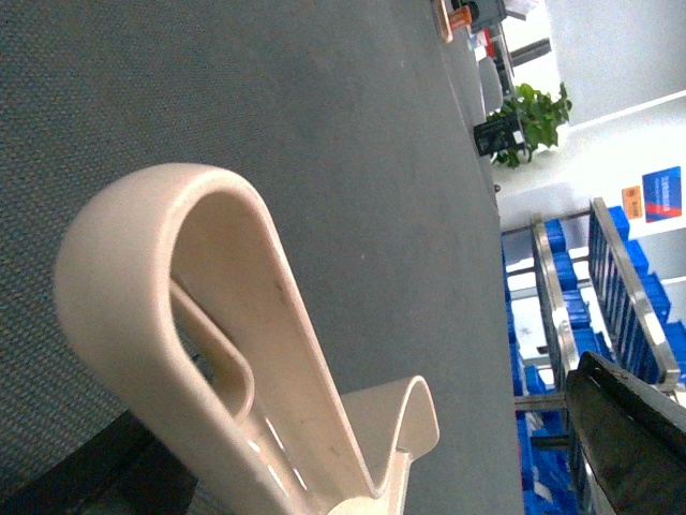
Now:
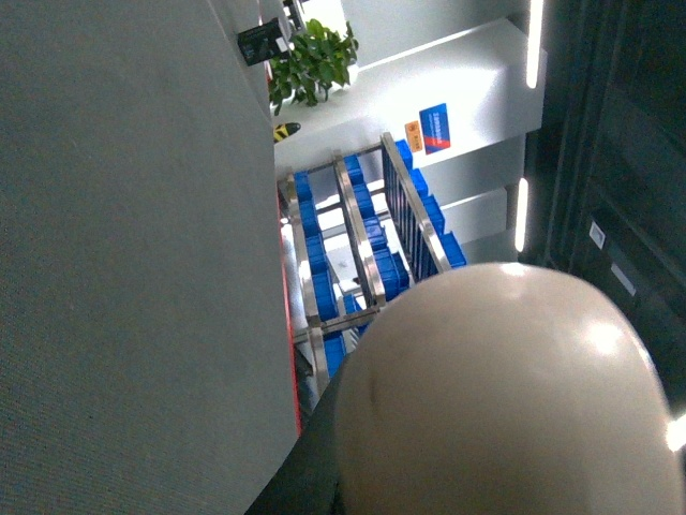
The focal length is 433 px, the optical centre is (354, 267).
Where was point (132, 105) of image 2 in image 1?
[428, 251]
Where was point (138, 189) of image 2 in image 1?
[435, 340]
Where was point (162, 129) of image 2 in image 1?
[443, 264]
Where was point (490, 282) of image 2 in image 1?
out of view
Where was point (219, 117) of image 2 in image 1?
[469, 226]
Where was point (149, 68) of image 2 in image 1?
[434, 203]
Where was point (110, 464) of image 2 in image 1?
out of view
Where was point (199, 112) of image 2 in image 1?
[460, 229]
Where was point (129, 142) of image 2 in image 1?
[429, 291]
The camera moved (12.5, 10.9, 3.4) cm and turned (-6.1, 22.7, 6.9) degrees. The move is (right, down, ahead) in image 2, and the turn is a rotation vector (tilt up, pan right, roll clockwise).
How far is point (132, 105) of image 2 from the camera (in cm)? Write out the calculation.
In image 1: (428, 251)
Lens distortion: small
With the camera's turn undone = (428, 251) rotated by (6.1, -22.7, -6.9) degrees = (249, 205)
Shift in x = 249 − 132 = 117 px
Pixels from centre = 249 − 354 = -105 px
Depth = (focal length × move right − pixels from centre × move ahead) / shift = (433 × 12.5 − (-105) × 3.4) / 117 = (5412.5 − (-357)) / 117 = 5769.5 / 117 = 49.3 cm
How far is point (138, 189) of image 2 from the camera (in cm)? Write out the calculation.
In image 1: (435, 340)
Lens distortion: small
With the camera's turn undone = (435, 340) rotated by (6.1, -22.7, -6.9) degrees = (267, 293)
Shift in x = 267 − 138 = 129 px
Pixels from centre = 267 − 354 = -87 px
Depth = (focal length × move right − pixels from centre × move ahead) / shift = (433 × 12.5 − (-87) × 3.4) / 129 = (5412.5 − (-295.8)) / 129 = 5708.3 / 129 = 44.3 cm
